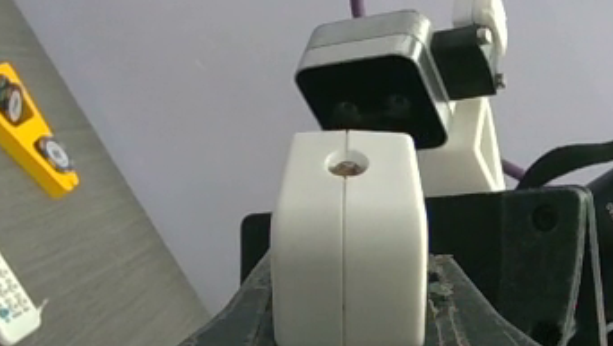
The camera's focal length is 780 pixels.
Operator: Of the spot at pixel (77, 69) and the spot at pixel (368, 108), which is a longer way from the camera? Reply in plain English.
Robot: The spot at pixel (77, 69), it's more distant.
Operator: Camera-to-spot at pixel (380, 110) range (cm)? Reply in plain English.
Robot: I'd say 24.5 cm.
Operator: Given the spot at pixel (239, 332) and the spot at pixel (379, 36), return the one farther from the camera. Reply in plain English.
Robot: I'd go with the spot at pixel (379, 36).
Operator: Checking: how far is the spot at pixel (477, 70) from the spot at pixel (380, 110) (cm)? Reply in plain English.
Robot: About 3.4 cm apart.
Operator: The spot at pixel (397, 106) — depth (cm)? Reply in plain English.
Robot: Somewhere near 24.2 cm.
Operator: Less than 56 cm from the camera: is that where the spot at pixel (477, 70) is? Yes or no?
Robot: Yes
